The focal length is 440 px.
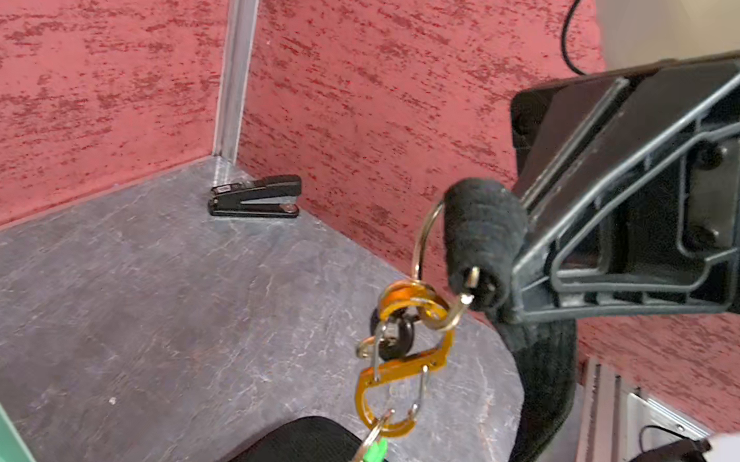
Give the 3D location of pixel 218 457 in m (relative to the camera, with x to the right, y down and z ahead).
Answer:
(-0.141, 0.198, 0.381)

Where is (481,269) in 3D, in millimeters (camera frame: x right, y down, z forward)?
(23, 8, 98)

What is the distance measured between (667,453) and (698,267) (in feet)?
1.148

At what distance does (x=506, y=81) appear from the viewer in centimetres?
64.7

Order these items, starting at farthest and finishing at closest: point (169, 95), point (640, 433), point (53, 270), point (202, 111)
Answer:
1. point (202, 111)
2. point (169, 95)
3. point (640, 433)
4. point (53, 270)

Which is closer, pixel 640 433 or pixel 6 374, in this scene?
pixel 6 374

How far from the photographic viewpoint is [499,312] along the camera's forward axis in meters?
0.112

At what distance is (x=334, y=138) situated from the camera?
2.574 feet

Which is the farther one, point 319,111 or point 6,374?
point 319,111

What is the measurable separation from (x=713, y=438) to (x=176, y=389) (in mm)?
483

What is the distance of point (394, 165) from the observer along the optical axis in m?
0.752

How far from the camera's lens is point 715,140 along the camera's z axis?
12.9cm

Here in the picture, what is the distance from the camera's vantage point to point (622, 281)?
0.421 feet

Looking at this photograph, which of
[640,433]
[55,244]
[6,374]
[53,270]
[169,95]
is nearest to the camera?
[6,374]

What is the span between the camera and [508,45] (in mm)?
634

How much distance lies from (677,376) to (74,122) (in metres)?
0.903

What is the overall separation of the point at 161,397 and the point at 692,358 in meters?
0.692

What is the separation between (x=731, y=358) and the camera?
2.080 ft

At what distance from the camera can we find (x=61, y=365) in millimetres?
395

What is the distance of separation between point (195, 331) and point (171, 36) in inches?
17.12

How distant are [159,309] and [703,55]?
0.506 m

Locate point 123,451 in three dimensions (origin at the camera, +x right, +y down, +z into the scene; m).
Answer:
(-0.220, 0.183, 0.353)

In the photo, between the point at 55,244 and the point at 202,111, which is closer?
the point at 55,244
